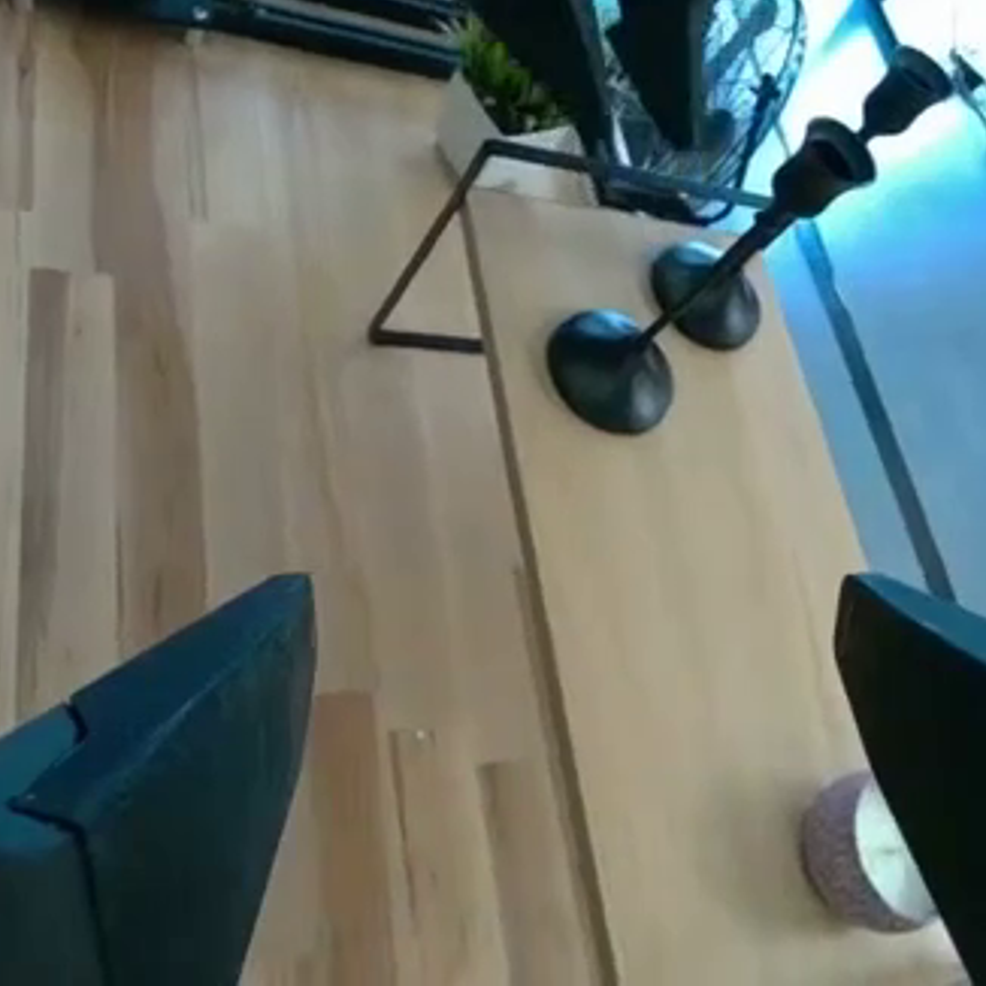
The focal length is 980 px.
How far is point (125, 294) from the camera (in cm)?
56.6
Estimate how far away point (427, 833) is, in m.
0.499
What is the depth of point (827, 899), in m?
0.400
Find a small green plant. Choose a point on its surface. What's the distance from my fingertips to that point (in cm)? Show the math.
Where the fingertips would meet: at (597, 609), depth ~ 10.9 cm
Small green plant: at (521, 119), depth ~ 65.4 cm
Ahead = object depth - fingertip depth = 65.4 - 10.9 = 54.5 cm
Right of the fingertips ~ 0.3 cm
Down from the fingertips ~ -23.5 cm
Total distance = sqrt(ahead**2 + right**2 + down**2) = sqrt(54.5**2 + 0.3**2 + (-23.5)**2) = 59.4 cm
